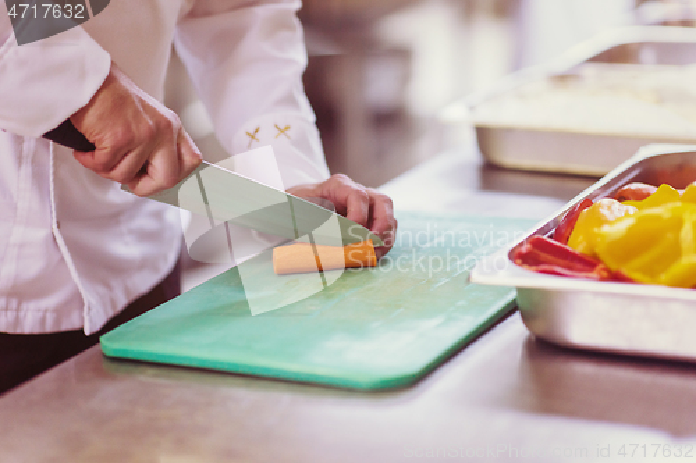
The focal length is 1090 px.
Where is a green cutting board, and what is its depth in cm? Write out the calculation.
Location: (340, 313)
Opposite edges: (110, 355), (507, 288)
Size in pixels = sqrt((507 - 110)**2 + (355 - 288)**2) = 403 px
Physical size ~ 34.6 cm
Depth = focal length * physical size / size in pixels = 1090 * 34.6 / 403 = 93.6 cm
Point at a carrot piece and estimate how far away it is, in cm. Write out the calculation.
Location: (322, 257)
Opposite edges: (273, 260), (376, 255)
Size in pixels = sqrt((376 - 273)**2 + (260 - 255)**2) = 103 px
Physical size ~ 10.0 cm
Depth = focal length * physical size / size in pixels = 1090 * 10.0 / 103 = 105.8 cm
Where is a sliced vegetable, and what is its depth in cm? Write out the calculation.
Location: (557, 260)
Opposite edges: (515, 249), (610, 273)
Size in pixels = sqrt((610 - 515)**2 + (273 - 249)**2) = 98 px
Physical size ~ 7.7 cm
Depth = focal length * physical size / size in pixels = 1090 * 7.7 / 98 = 85.6 cm
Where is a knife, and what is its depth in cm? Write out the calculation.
Location: (242, 200)
Opposite edges: (45, 136), (382, 245)
Size in pixels = sqrt((382 - 45)**2 + (245 - 136)**2) = 354 px
Physical size ~ 33.1 cm
Depth = focal length * physical size / size in pixels = 1090 * 33.1 / 354 = 101.9 cm
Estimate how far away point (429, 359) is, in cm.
85.2
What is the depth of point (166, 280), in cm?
127.4
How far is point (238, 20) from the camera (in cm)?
127.9
